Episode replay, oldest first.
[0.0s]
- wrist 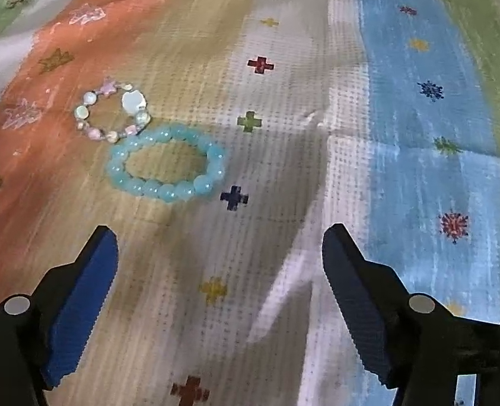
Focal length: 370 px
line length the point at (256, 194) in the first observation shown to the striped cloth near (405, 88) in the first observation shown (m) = 0.148
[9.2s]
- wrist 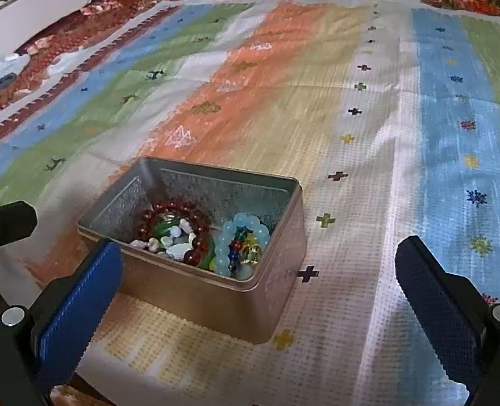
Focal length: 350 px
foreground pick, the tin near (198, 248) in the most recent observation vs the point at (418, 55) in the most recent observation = tin near (198, 248) in the most recent observation
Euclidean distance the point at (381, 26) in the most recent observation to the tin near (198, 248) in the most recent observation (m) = 0.559
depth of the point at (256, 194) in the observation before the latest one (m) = 0.219
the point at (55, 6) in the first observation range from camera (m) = 0.327
